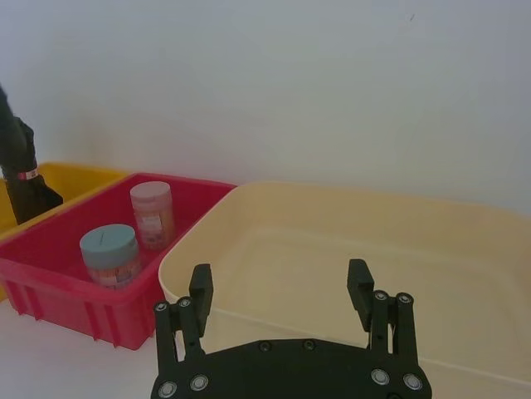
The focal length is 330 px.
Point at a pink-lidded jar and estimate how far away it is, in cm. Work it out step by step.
Pixel: (150, 195)
Edge pixels: (135, 218), (173, 213)
Apparent span = sqrt((173 - 135)^2 + (218 - 213)^2) = 38 px
True span ≈ 4.7 cm
Distance = focal length * true span / apparent span = 330 * 4.7 / 38 = 40.8 cm
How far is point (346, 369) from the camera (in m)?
0.104
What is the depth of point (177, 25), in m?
0.431
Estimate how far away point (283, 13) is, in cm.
39.0
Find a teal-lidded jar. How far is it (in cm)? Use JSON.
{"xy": [109, 247], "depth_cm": 30.3}
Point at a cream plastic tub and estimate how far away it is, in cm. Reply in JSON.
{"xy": [279, 243], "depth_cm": 46.1}
